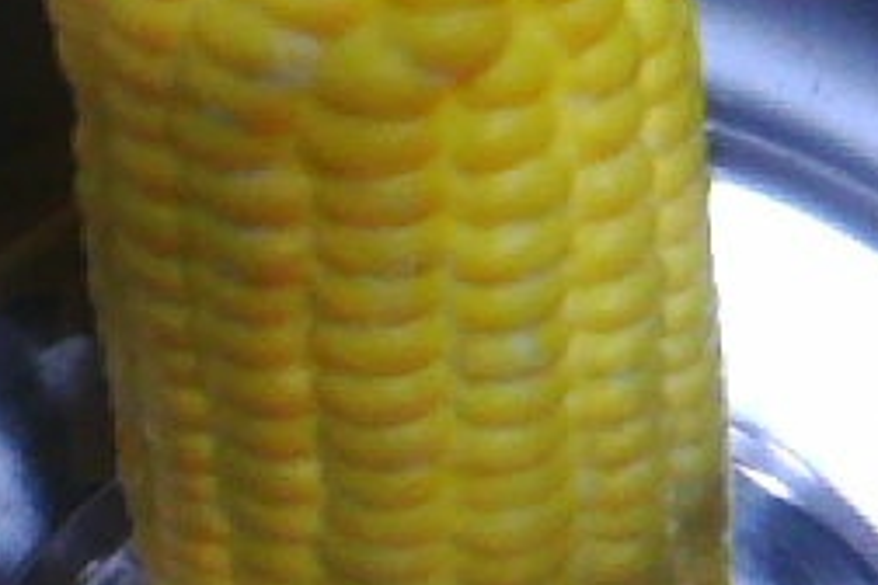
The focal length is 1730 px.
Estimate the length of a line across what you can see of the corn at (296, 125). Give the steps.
True span ≈ 4.2 cm
Edge pixels: (78, 156), (699, 70)
Span in pixels = √((699 - 78)² + (156 - 70)²) = 627 px
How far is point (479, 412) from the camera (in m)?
0.112
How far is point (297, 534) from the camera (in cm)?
11.7
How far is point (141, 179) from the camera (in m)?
0.112
